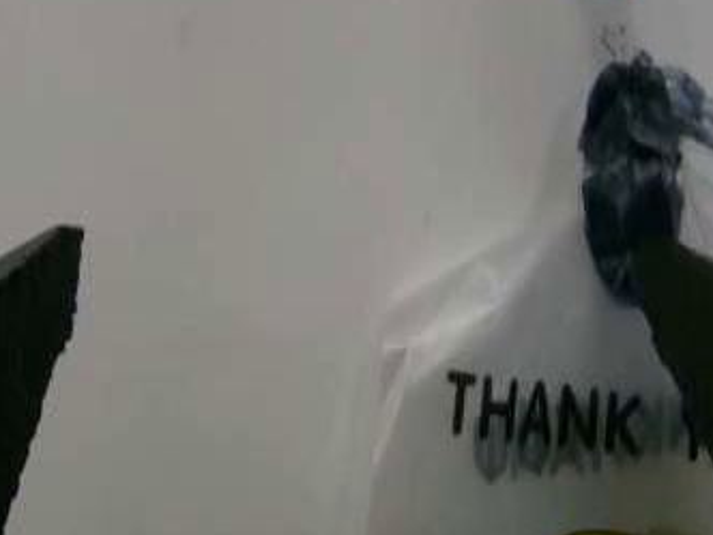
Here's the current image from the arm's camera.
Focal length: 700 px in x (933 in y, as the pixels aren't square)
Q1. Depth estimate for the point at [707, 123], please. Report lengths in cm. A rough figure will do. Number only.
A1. 51

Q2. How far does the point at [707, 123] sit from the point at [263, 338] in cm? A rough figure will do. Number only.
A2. 33

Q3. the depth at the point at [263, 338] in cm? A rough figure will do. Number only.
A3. 43

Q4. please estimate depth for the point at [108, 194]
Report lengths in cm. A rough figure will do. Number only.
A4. 40

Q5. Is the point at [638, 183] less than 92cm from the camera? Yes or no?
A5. yes

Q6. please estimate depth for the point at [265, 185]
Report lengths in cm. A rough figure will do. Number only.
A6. 42

